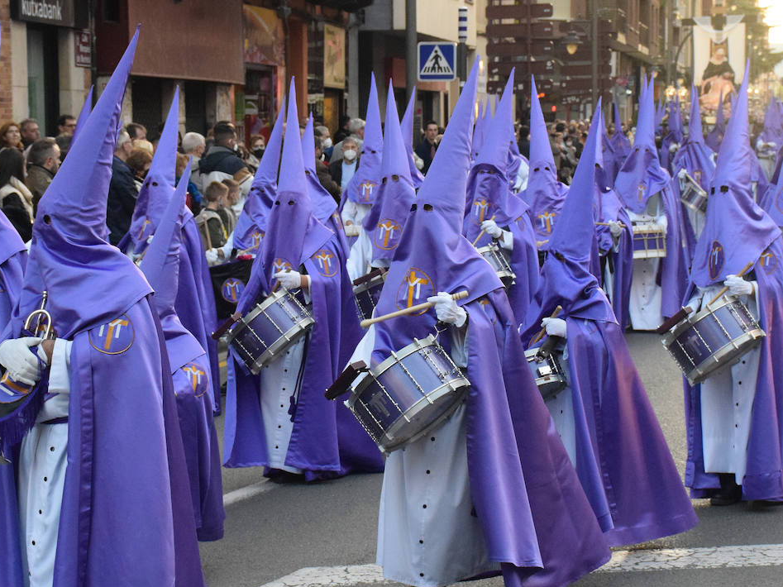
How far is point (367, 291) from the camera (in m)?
9.766
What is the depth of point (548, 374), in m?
6.652
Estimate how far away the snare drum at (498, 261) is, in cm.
945.3
